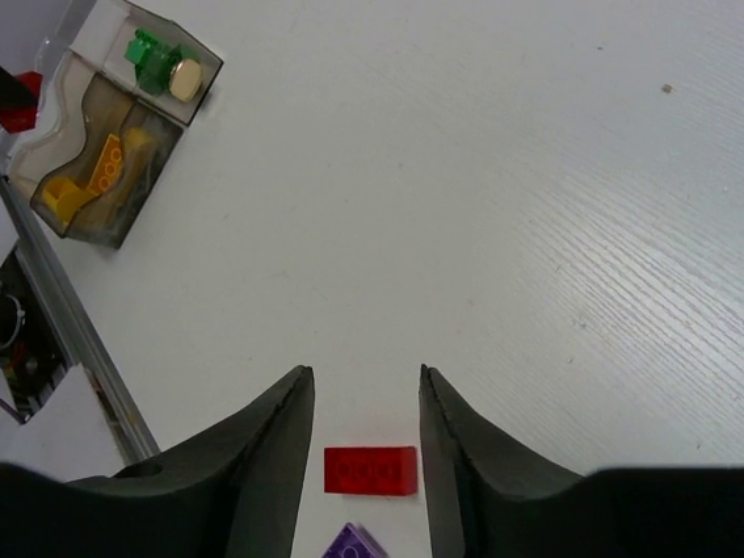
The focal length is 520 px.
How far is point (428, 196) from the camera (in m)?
0.389
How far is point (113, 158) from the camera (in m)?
0.525
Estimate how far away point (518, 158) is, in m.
0.359
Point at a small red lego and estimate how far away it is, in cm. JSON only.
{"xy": [356, 469], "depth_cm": 35.6}
